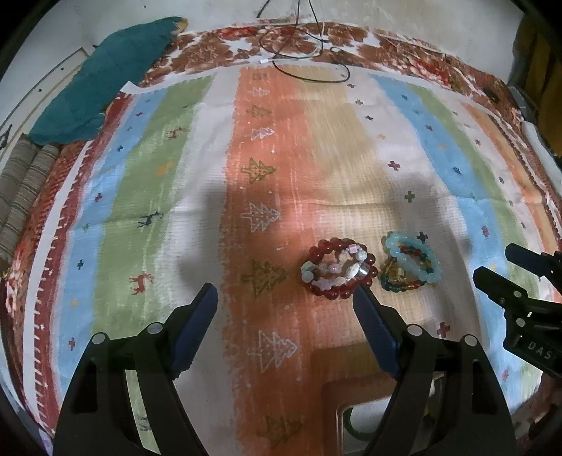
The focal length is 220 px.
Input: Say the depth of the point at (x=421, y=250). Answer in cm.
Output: roughly 21.4cm
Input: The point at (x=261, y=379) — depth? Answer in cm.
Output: roughly 15.2cm
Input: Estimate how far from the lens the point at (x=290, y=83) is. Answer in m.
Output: roughly 0.355m
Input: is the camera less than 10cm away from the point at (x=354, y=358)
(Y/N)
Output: N
